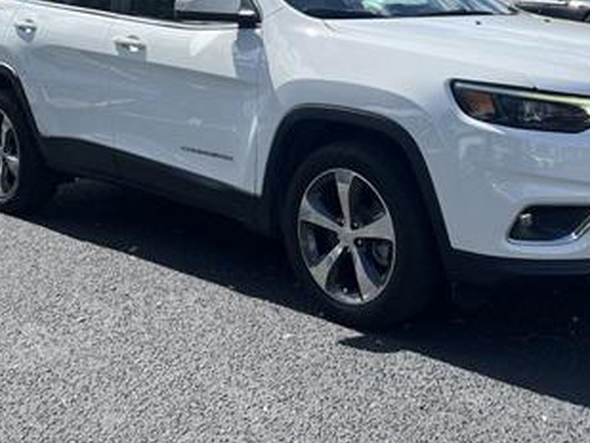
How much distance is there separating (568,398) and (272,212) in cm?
154

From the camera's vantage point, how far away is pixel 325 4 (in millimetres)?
4307

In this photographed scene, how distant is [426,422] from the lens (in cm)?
328

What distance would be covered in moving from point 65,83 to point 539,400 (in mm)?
3168

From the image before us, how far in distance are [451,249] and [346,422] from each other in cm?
78

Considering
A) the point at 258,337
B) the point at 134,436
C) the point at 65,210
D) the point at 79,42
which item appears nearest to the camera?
the point at 134,436

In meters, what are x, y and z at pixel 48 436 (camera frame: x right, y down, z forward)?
(-0.80, 0.69, 3.28)

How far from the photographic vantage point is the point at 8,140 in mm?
5986

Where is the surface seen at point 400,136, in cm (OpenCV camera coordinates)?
(40, -32, 368)

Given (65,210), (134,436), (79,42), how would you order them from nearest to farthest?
(134,436) → (79,42) → (65,210)

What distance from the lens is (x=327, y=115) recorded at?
154 inches

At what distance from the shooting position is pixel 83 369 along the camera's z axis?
12.4 feet

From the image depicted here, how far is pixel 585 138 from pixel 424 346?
1078mm

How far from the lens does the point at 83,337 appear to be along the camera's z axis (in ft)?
13.4

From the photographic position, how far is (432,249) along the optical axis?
147 inches

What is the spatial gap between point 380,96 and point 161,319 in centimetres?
139

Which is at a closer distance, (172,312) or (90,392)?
(90,392)

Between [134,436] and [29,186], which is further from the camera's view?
[29,186]

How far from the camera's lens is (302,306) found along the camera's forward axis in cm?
438

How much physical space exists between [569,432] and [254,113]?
6.28ft

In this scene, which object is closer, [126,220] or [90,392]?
[90,392]

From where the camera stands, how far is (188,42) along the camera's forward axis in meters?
4.57

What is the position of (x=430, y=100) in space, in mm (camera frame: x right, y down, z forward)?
(507, -452, 3574)
